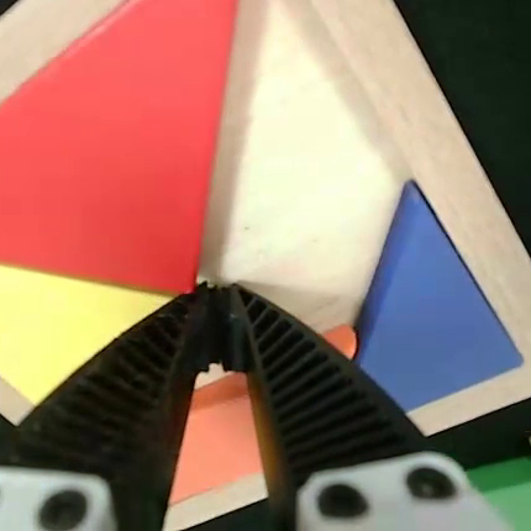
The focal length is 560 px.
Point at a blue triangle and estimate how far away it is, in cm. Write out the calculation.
Position in the image: (431, 310)
Opposite edges: (358, 338), (469, 271)
Size in pixels = √((469 − 358)² + (338 − 271)²) = 130 px
True size ≈ 3.0 cm
Distance = focal length × true size / size in pixels = 560 × 3.0 / 130 = 12.9 cm
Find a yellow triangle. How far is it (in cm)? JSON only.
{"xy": [12, 310], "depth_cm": 13.5}
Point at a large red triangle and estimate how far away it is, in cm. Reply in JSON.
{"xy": [99, 148], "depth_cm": 11.3}
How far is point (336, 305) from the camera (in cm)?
13.3
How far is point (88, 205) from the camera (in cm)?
12.0
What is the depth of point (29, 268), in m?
0.13
